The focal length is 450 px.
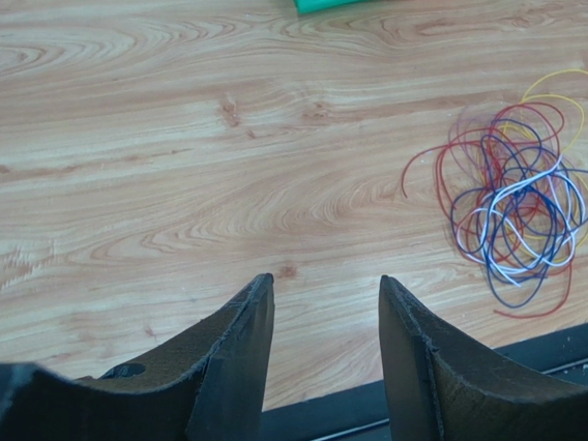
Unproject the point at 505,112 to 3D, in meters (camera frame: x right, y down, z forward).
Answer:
(0.242, -0.123, 0.492)

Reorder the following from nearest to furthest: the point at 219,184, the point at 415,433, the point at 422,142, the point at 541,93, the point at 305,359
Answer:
the point at 415,433
the point at 305,359
the point at 219,184
the point at 422,142
the point at 541,93

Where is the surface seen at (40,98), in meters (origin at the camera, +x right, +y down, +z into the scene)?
(-0.237, -0.114, 0.440)

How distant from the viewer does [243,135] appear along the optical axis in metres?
0.453

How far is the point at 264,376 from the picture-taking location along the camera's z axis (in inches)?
4.85

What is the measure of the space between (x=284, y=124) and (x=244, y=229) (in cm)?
11.6

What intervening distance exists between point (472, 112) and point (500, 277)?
0.187 metres

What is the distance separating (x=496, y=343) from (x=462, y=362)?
0.400 meters

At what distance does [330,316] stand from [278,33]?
30.3 cm

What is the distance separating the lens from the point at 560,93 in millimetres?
508

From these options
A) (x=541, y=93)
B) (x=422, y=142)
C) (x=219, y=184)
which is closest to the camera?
(x=219, y=184)

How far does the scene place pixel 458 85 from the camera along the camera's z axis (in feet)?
1.624

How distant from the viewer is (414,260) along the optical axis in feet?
1.433

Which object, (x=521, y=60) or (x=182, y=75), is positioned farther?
(x=521, y=60)

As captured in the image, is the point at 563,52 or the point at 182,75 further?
the point at 563,52

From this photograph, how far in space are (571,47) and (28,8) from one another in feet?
1.994

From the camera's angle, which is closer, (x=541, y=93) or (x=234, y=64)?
(x=234, y=64)

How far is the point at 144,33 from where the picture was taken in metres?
0.469

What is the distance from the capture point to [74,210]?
41.6 centimetres

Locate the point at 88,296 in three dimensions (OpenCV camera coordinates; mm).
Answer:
(-177, 66, 398)

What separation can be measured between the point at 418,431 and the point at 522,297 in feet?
1.374

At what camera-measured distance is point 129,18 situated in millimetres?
472

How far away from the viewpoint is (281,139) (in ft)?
1.494
